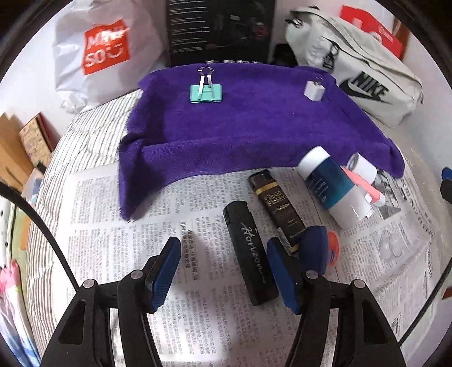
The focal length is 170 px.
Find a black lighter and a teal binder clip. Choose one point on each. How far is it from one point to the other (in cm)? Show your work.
Black lighter: at (251, 251), depth ≈ 11.2 cm
Teal binder clip: at (206, 92), depth ≈ 20.8 cm
Gap across the image ≈ 18.6 cm
Depth gap = 20.8 - 11.2 = 9.6 cm
Straight-line distance = sqrt(gap across the image^2 + depth gap^2) = sqrt(18.6^2 + 9.6^2) = 20.9 cm
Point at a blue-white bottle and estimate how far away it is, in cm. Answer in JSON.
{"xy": [330, 186], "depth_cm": 12.4}
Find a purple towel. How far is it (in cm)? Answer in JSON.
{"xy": [254, 124], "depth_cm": 19.2}
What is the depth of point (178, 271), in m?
0.118
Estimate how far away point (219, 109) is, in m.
0.206
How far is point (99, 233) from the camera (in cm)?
12.7
